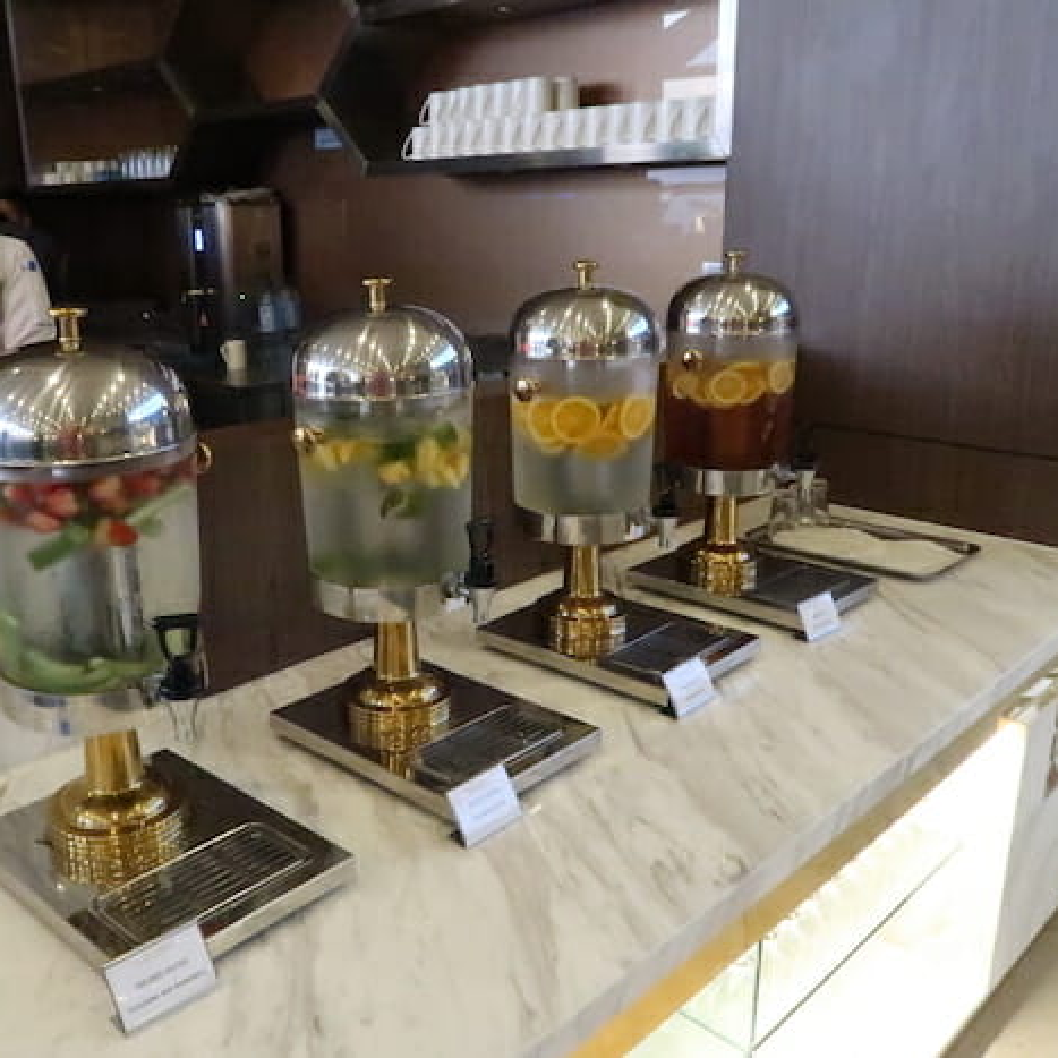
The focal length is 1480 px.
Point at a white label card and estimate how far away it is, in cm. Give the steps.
Position in the image: (159, 977)
Edges: (114, 1007), (207, 945)
Apparent span = √((207 - 114)² + (1007 - 945)²) = 112 px
True span ≈ 9.4 cm
Depth = focal length · true span / apparent span = 1480 · 9.4 / 112 = 124.2 cm
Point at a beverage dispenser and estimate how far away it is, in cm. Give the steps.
Position in the image: (103, 640)
Edges: (53, 313), (148, 939)
Apparent span = √((148 - 53)² + (939 - 313)²) = 633 px
True span ≈ 57.4 cm
Depth = focal length · true span / apparent span = 1480 · 57.4 / 633 = 134.2 cm
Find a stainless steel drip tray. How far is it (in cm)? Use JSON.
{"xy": [189, 886], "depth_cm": 134.4}
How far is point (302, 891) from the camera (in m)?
1.34
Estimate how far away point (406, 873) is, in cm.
141.0
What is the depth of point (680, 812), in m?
1.50
